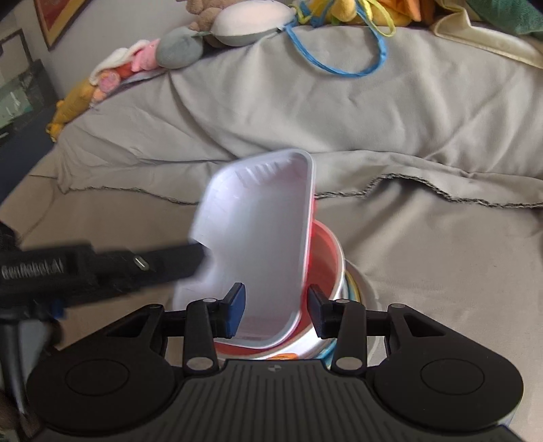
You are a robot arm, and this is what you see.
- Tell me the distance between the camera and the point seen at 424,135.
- 0.391 m.
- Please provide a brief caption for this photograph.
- Robot gripper near stacked containers on a fabric-covered sofa
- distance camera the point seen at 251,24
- 0.361 m.
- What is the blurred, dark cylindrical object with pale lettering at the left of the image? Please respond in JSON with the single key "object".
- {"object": "camera lens"}
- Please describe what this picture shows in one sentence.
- Black gripper fingers appear in front of a white bin lying on a red container upon a pale fabric-covered seat, with soft toys along the top and a blurred black cylinder bearing lettering at the left.
